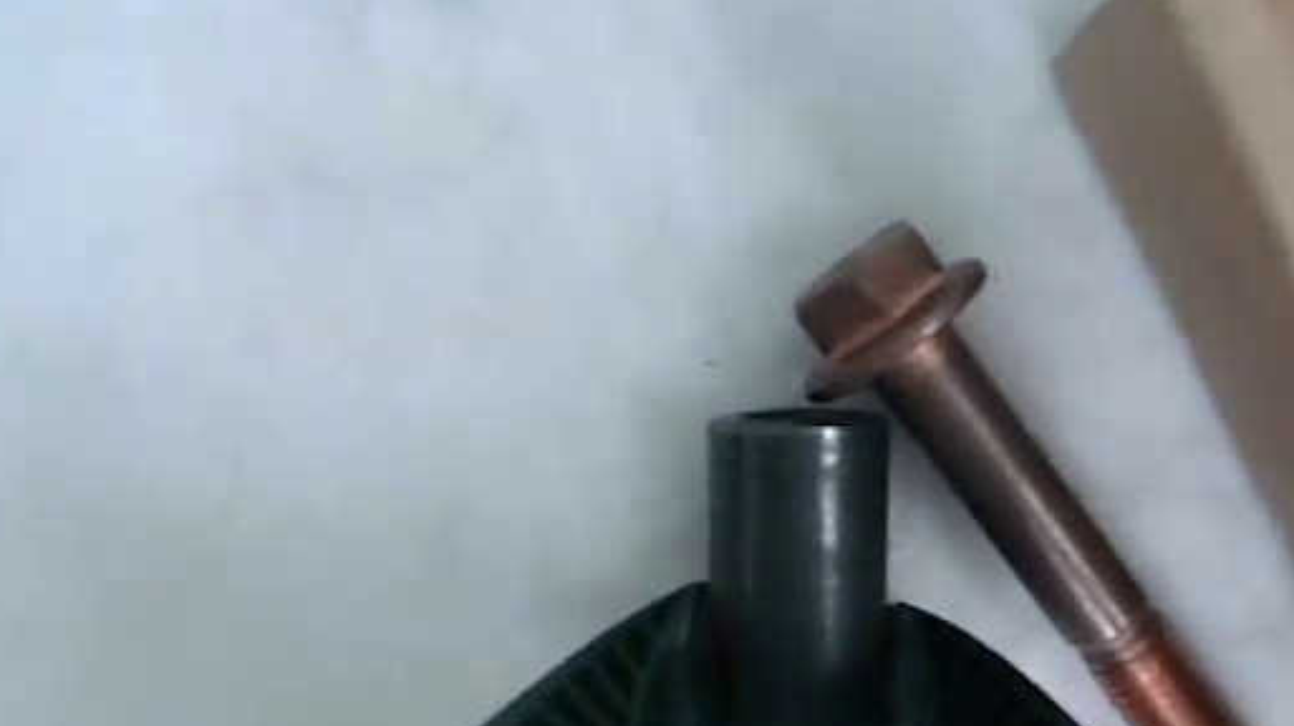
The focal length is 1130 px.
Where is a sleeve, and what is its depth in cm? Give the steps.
Location: (798, 535)
Endpoints: (710, 589), (886, 589)
Apparent size = 886 − 710 = 176 px
Physical size ≈ 1.7 cm
Depth = focal length × physical size / apparent size = 1130 × 1.7 / 176 = 10.9 cm
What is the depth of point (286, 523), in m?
0.12
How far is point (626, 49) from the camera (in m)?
0.11
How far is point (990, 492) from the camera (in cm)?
10.7
